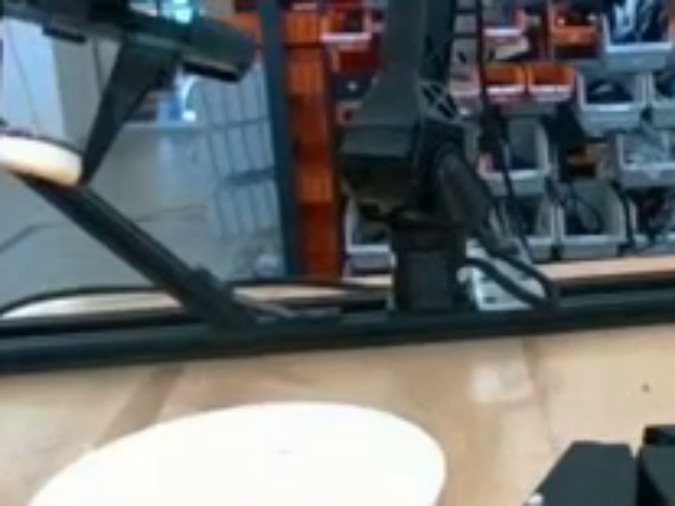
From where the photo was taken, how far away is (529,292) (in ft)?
2.53

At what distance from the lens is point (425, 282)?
77.6 cm

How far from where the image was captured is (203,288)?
807 millimetres

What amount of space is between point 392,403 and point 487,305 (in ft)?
0.50

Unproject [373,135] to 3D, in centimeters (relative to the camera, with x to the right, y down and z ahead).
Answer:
(2.8, -8.0, 73.5)

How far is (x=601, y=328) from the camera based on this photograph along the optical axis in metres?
0.75

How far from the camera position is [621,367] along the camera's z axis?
2.202 ft

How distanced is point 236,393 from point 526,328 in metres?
0.21

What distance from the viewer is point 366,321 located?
776 millimetres

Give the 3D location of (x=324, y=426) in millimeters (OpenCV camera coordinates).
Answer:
(-5, 96, 590)

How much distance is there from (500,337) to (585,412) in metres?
0.15

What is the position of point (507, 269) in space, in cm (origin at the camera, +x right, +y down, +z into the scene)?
(13.1, 1.3, 79.4)

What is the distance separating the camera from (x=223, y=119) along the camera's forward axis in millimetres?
2887

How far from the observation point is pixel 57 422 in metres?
0.69

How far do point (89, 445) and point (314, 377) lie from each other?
0.15 meters

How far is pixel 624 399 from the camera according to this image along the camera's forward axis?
24.49 inches
